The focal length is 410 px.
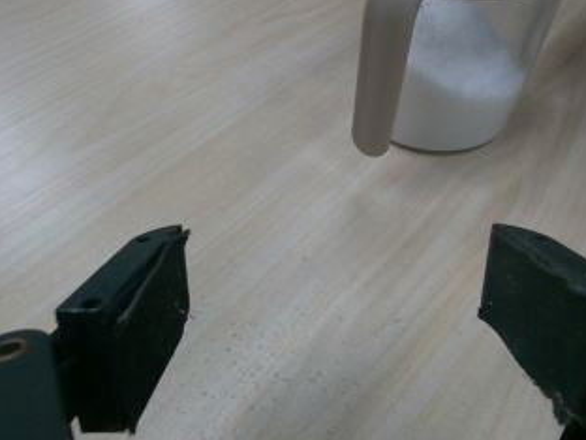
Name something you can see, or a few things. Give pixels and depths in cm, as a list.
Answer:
- jar [464,78]: 16.7 cm

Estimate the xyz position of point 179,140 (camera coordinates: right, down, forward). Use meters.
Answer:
(-0.059, -0.042, 0.214)

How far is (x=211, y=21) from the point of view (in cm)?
29.7

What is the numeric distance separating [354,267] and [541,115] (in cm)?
14.0

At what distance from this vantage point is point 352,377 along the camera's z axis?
0.441 ft

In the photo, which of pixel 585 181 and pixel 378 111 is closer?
pixel 378 111

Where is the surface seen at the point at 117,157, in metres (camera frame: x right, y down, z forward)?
(-0.089, -0.032, 0.208)

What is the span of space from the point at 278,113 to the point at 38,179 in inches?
4.92

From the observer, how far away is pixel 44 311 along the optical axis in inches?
6.14

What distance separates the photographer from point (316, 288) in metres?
0.16

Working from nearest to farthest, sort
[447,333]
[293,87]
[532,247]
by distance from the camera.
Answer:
[532,247] < [447,333] < [293,87]

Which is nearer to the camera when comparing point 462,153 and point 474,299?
point 474,299

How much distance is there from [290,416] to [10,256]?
0.439 ft

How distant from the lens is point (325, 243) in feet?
0.55

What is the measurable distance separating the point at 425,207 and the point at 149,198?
0.411ft

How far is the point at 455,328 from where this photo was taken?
14.3 cm

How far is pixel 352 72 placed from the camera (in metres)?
0.25

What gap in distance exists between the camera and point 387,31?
0.13 metres
